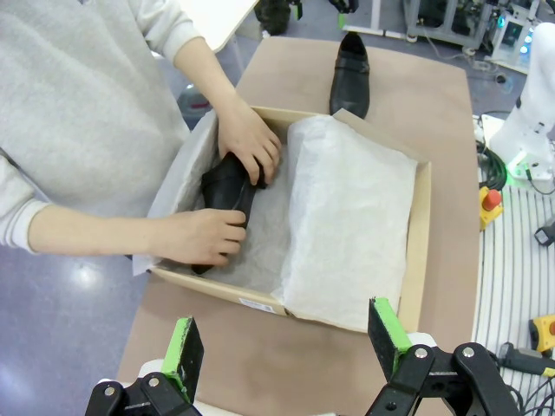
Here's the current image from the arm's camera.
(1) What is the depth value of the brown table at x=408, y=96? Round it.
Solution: 0.69 m
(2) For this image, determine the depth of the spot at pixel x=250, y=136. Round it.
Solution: 0.52 m
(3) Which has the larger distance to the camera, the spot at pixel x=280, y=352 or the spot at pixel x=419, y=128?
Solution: the spot at pixel x=419, y=128
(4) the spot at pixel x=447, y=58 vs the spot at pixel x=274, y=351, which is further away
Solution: the spot at pixel x=447, y=58
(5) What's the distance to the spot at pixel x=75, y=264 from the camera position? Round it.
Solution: 1.67 m
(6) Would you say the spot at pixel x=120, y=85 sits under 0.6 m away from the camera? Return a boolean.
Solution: true
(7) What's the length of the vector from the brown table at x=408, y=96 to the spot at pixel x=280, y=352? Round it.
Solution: 0.63 m
